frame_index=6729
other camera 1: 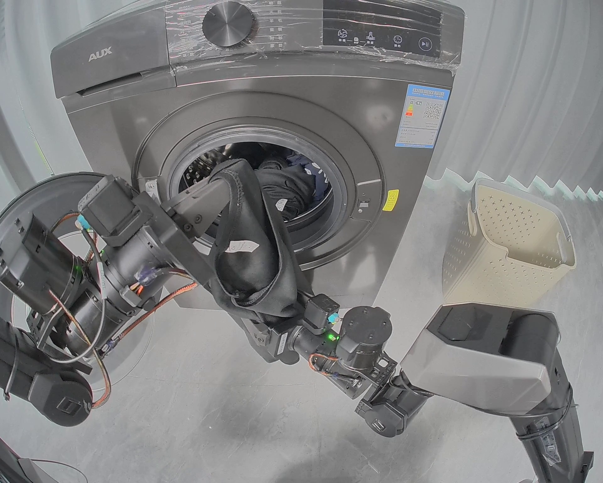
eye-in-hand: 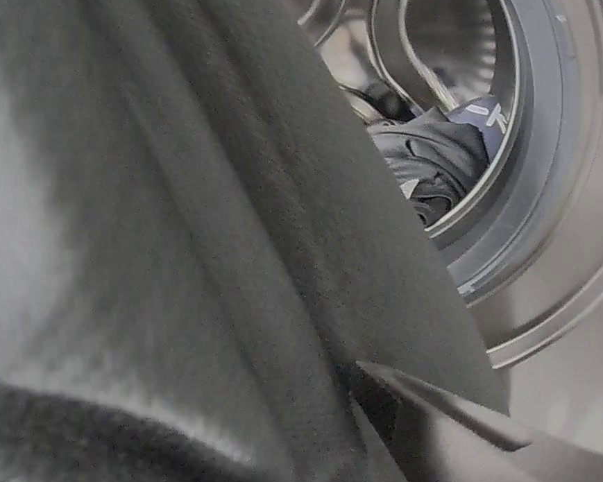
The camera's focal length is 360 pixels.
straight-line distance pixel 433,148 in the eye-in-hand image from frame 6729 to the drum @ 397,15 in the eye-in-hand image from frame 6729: 19 centimeters.
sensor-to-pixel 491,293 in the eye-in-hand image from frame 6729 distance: 24 centimeters.
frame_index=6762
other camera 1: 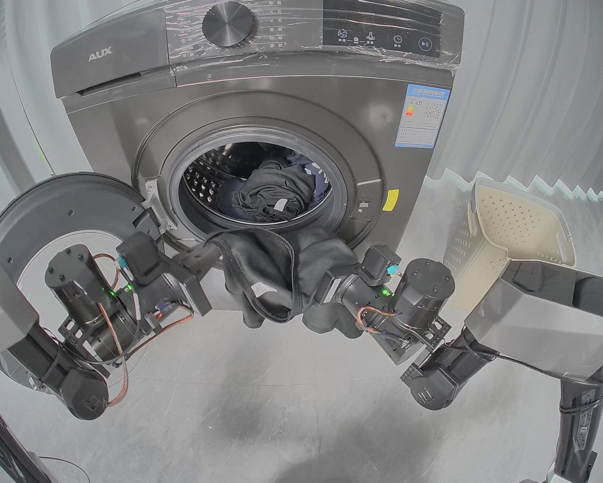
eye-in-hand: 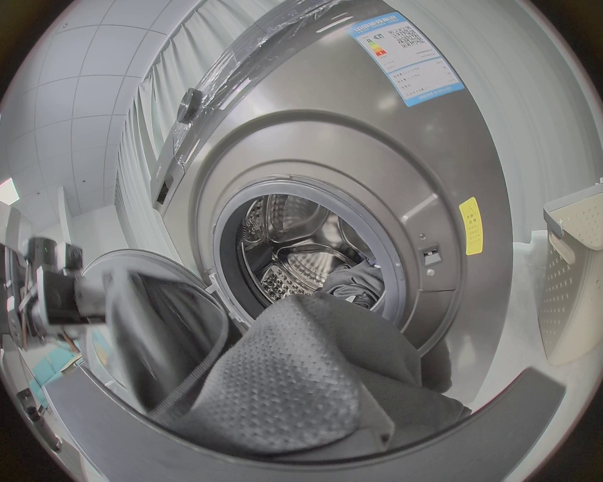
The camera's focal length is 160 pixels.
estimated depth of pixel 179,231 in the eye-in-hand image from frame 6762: 33 centimeters.
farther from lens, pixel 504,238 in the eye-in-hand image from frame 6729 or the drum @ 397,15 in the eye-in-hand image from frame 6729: The drum @ 397,15 in the eye-in-hand image from frame 6729.
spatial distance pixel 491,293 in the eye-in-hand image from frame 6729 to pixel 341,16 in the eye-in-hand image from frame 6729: 36 centimeters.
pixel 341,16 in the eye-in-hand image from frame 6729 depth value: 41 centimeters.
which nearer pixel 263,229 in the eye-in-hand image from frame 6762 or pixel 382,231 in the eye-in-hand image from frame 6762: Pixel 382,231 in the eye-in-hand image from frame 6762.
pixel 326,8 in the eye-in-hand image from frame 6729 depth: 41 centimeters.
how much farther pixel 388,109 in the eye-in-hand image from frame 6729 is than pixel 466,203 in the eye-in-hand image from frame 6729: 17 centimeters.
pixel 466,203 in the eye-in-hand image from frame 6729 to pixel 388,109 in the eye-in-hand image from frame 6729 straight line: 22 centimeters.
